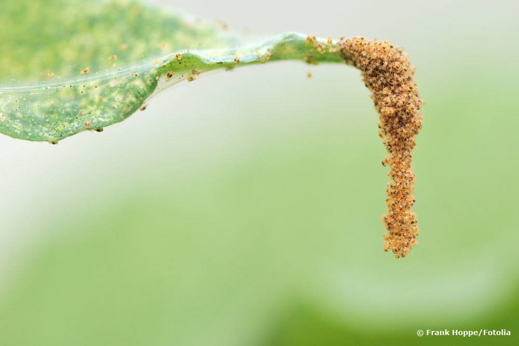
1. How far does the camera sit from the curved chain of mites? No need to be exact.
49 mm
